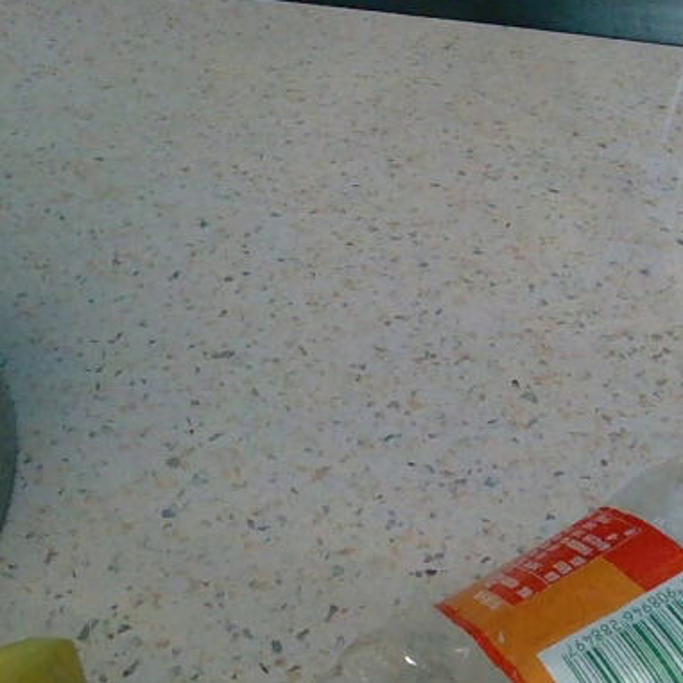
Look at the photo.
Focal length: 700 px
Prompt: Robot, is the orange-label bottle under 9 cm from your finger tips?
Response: Yes

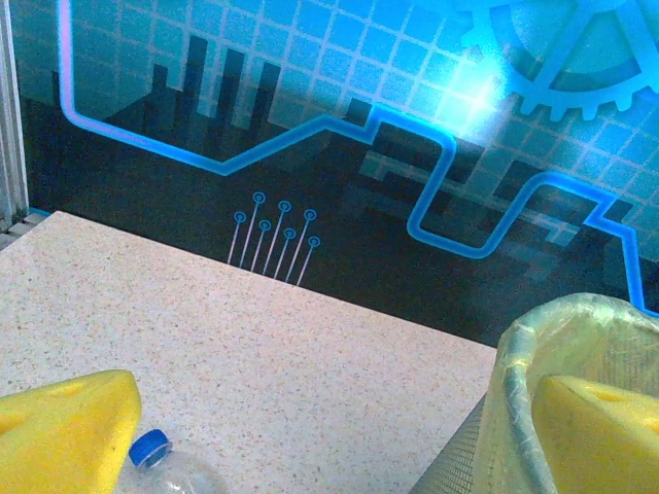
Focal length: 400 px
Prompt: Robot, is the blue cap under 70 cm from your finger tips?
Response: Yes

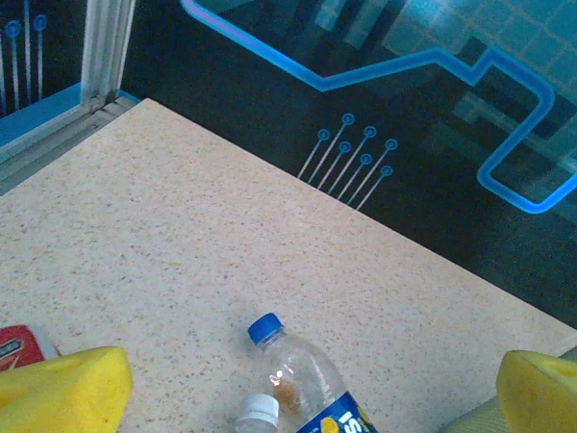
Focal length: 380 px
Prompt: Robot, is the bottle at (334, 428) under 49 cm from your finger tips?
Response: Yes

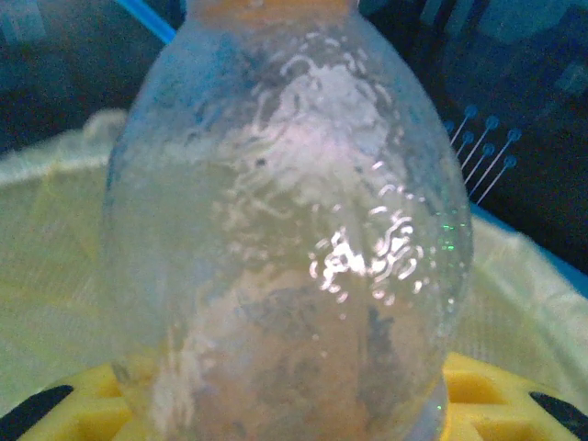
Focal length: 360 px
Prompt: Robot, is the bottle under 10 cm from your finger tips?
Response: Yes

